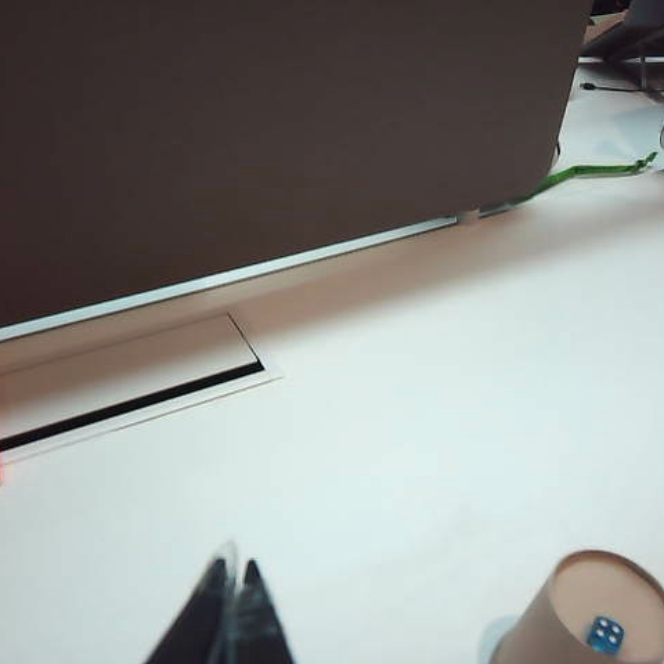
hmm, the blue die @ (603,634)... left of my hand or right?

Right, judging by the image.

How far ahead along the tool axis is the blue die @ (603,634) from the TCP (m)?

That'd be 0.106 m.

